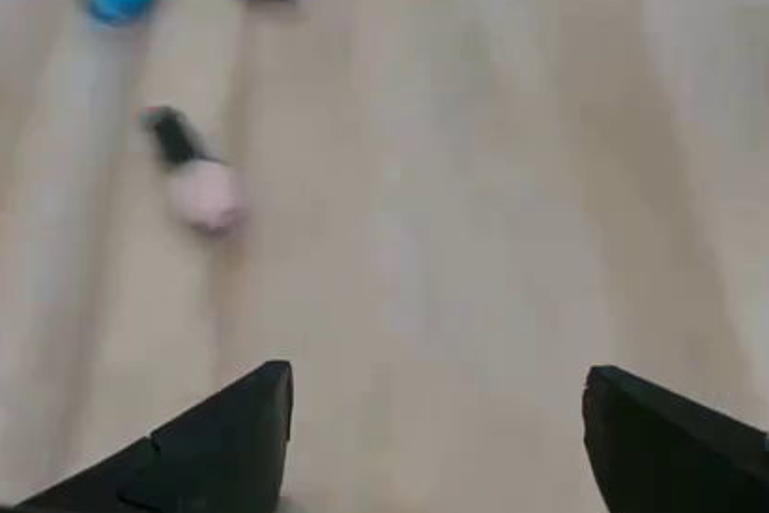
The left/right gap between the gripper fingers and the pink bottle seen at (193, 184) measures 7.9 cm to the left.
